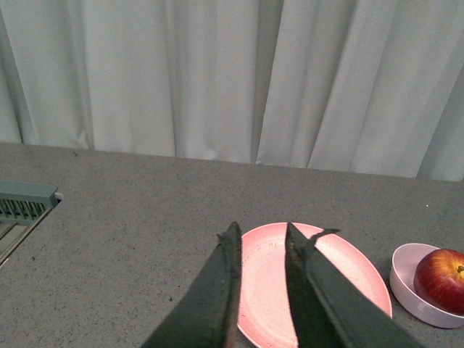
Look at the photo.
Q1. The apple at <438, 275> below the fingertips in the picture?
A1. yes

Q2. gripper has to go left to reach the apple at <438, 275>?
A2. no

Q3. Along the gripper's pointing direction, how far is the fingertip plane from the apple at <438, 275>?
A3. 18.0cm

